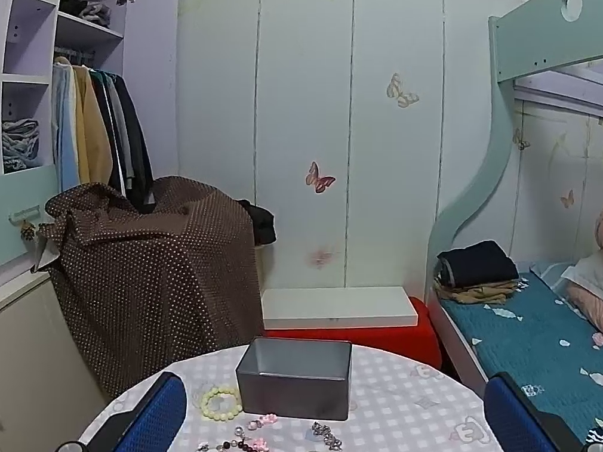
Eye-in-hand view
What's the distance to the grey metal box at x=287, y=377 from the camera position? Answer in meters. It's about 0.433 m away.
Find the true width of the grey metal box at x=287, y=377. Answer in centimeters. That'd be about 14.0 cm.
